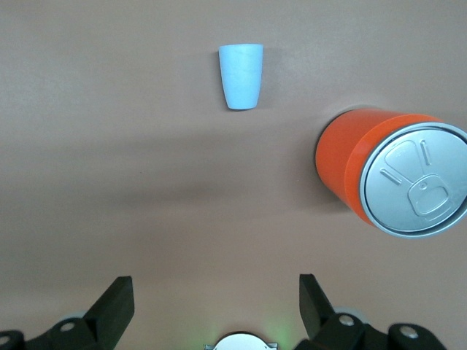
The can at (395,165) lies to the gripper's right.
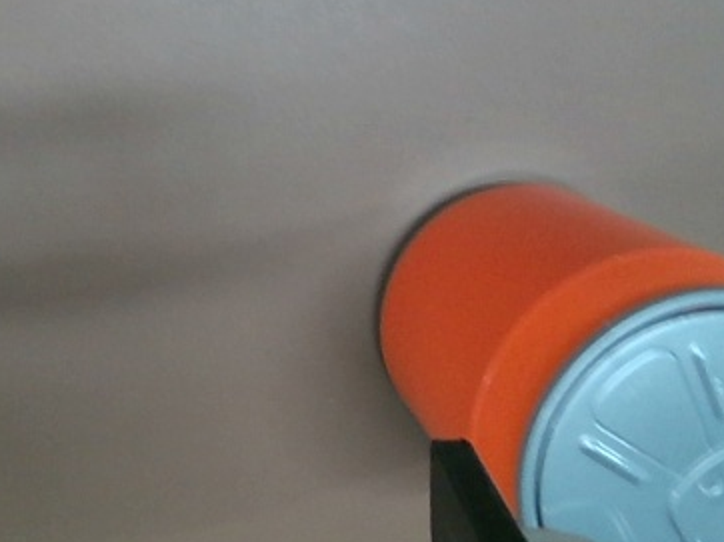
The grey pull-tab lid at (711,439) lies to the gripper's right.
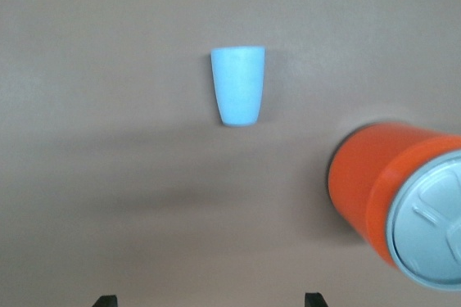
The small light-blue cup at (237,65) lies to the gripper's right.
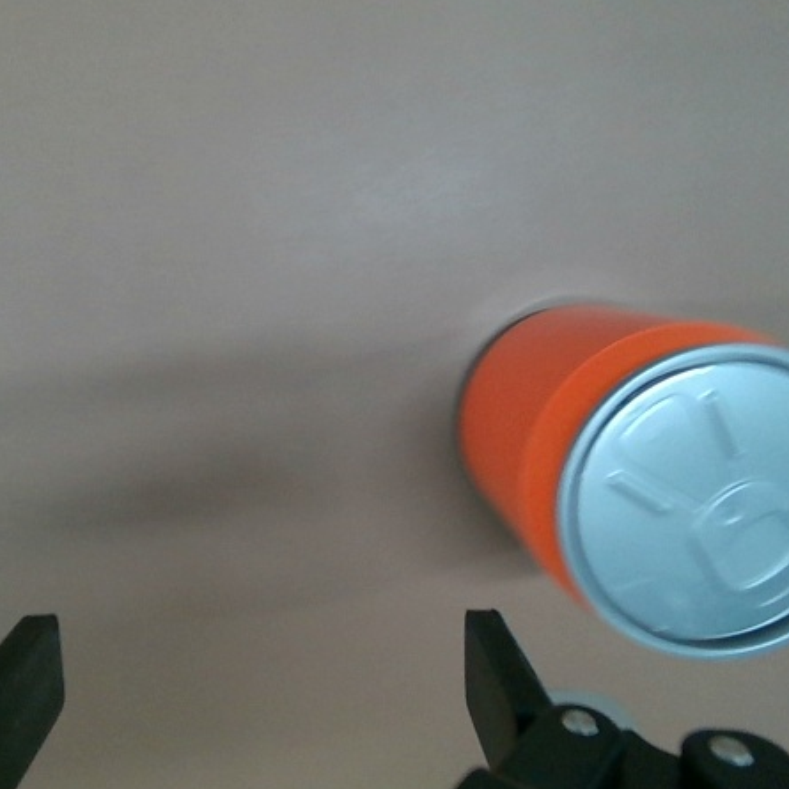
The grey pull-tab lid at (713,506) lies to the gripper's right.
